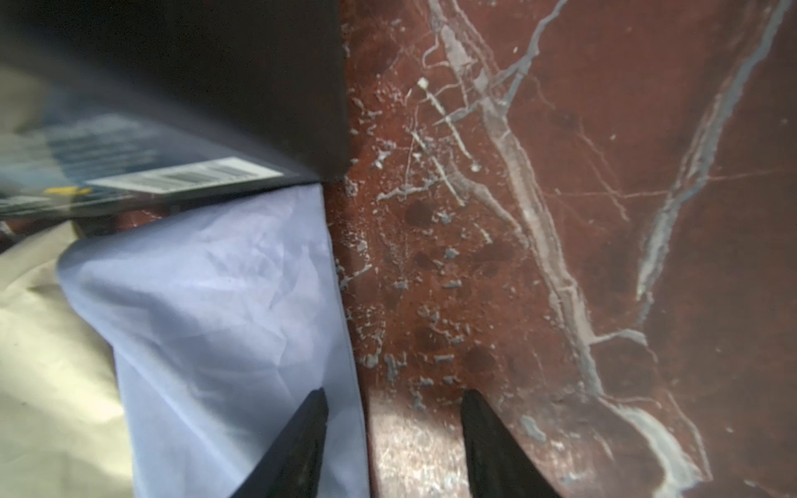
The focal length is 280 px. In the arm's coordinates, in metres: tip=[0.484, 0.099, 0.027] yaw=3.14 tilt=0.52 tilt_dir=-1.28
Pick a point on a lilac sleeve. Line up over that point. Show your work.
Lilac sleeve: at (225, 301)
Spot straight below the gripper: (398, 391)
Error right in the image ≈ -0.052 m
Error up in the image ≈ 0.033 m
Image right, in the arm's axes = (cos(yaw), sin(yaw)) = (cos(3.14), sin(3.14)) = (-1.000, 0.002)
Image up, in the arm's axes = (-sin(yaw), cos(yaw)) = (-0.002, -1.000)
Move = error right × image right + error up × image up = -0.052 × (-1.000, 0.002) + 0.033 × (-0.002, -1.000) = (0.052, -0.033) m
Target = tip + move = (0.484, 0.099) + (0.052, -0.033) = (0.536, 0.066) m
Distance to move = √(0.052² + (-0.033)²) = 0.062 m
Lined up before the move (within 0.02 m)? 0.062 ≥ 0.02, so no
